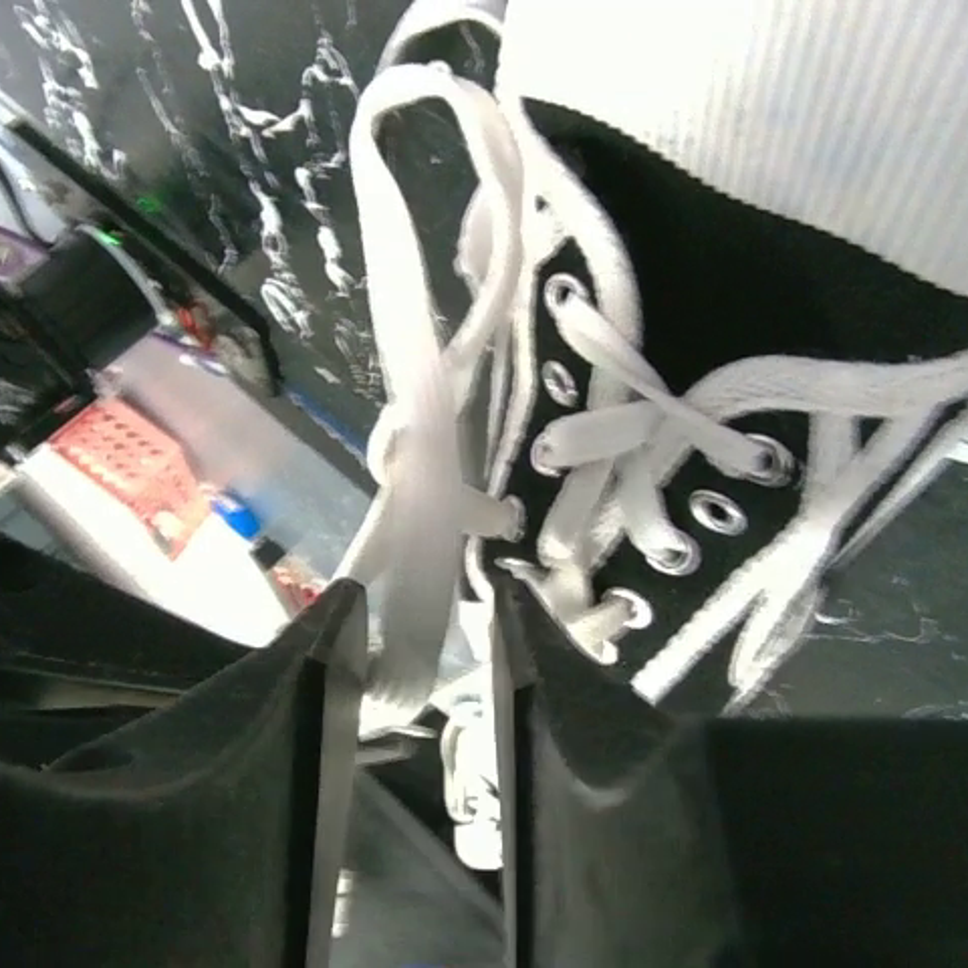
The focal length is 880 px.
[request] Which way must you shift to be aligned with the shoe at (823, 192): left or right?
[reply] right
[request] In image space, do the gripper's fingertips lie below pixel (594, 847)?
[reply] no
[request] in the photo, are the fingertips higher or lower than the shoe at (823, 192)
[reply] lower
